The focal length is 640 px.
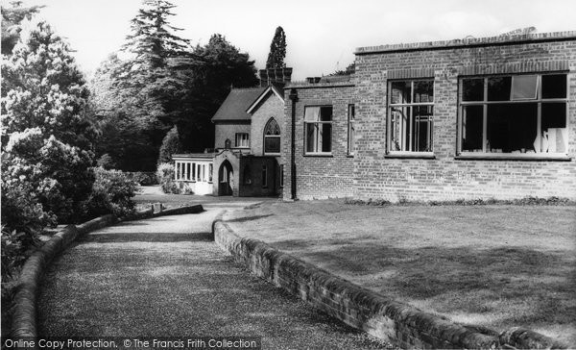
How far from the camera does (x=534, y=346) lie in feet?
14.5

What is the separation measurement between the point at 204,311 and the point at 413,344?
2988mm

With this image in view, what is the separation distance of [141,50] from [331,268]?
27004 mm

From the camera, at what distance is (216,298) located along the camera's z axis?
853 centimetres

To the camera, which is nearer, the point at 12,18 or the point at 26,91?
the point at 26,91

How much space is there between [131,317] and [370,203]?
38.1ft

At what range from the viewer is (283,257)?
9.21m

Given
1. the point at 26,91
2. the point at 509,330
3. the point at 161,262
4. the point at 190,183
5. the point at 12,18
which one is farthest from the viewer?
the point at 190,183

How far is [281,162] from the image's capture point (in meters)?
45.1

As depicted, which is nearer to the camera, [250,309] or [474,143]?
[250,309]

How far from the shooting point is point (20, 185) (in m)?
15.8

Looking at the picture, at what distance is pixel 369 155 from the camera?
1861 cm

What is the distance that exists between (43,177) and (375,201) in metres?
9.91

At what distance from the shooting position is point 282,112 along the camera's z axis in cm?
4647

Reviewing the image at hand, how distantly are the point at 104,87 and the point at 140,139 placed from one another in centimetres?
623

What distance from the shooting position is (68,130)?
20.2 metres

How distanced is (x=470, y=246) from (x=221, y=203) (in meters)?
26.6

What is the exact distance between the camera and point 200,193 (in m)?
47.8

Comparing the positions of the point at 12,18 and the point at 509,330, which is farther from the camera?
the point at 12,18

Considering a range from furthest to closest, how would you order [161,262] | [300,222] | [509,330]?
[300,222]
[161,262]
[509,330]

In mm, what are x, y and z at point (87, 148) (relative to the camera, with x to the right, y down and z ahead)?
(-6590, -869, 21094)

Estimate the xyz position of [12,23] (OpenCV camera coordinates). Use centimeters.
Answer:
(-1098, -602, 2550)

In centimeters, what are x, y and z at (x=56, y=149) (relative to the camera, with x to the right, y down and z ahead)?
(-688, -76, 1902)
